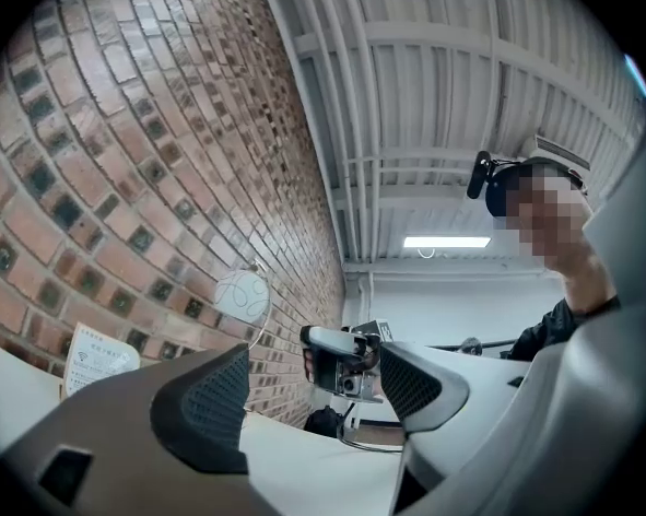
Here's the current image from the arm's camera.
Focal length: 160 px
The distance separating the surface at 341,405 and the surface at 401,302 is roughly 2.19 meters.
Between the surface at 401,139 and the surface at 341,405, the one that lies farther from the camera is the surface at 341,405.
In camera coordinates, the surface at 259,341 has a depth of 0.61 meters.
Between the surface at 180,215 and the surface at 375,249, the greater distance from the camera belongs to the surface at 375,249.
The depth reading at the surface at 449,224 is 2.33 meters.
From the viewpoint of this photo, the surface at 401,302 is 3.05 meters away.
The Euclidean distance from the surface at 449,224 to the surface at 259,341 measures 3.05 meters.
